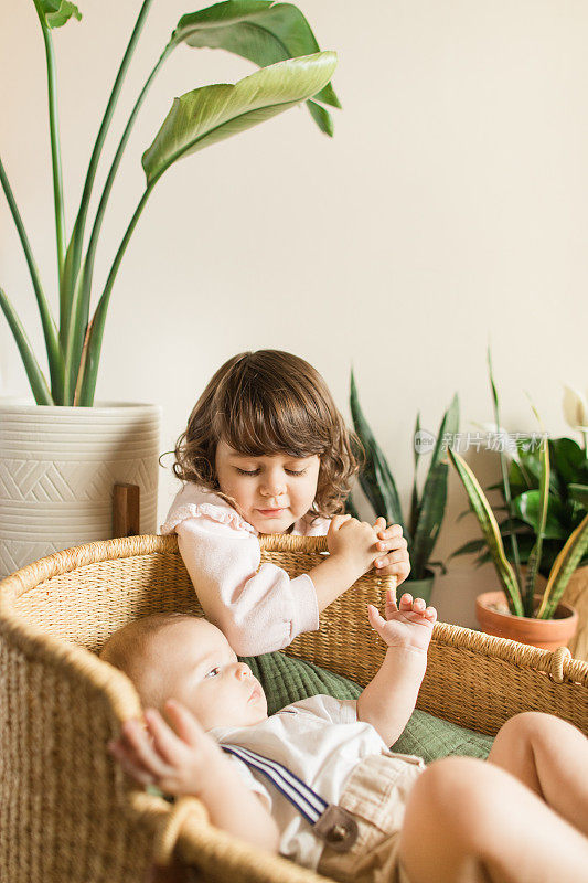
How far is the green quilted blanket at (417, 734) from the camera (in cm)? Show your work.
Opposite edges: (240, 659), (493, 741)
Actual span: about 39.8 cm
Span in the image = sqrt((493 - 240)^2 + (741 - 659)^2) = 266 px
Focal length: about 700 px
Depth = focal length * actual span / span in the image = 700 * 39.8 / 266 = 104.7 cm
